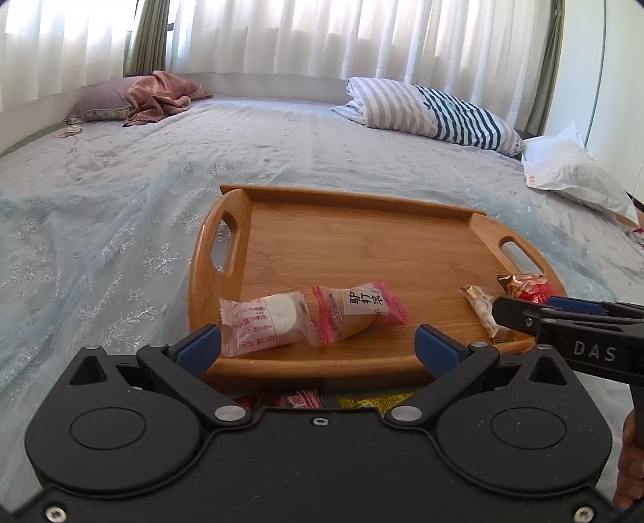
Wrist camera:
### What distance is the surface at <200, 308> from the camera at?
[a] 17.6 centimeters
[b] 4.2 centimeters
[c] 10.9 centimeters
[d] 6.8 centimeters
a

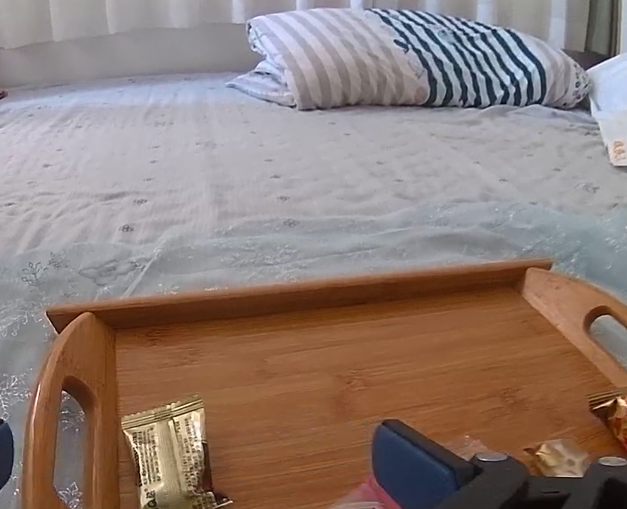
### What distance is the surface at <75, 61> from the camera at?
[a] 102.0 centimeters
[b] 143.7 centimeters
b

